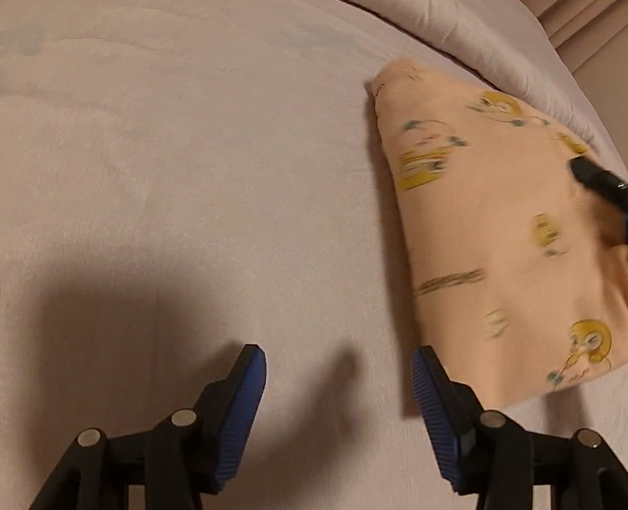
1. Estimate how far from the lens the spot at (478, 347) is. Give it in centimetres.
around 13.1 centimetres
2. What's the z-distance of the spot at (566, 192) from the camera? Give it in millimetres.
around 165 millimetres
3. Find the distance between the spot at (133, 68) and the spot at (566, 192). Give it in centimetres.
around 27.1 centimetres
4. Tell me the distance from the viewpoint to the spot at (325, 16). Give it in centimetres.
around 29.1 centimetres
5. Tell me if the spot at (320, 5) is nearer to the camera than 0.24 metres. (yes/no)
no
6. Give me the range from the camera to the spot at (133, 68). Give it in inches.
around 6.2 inches
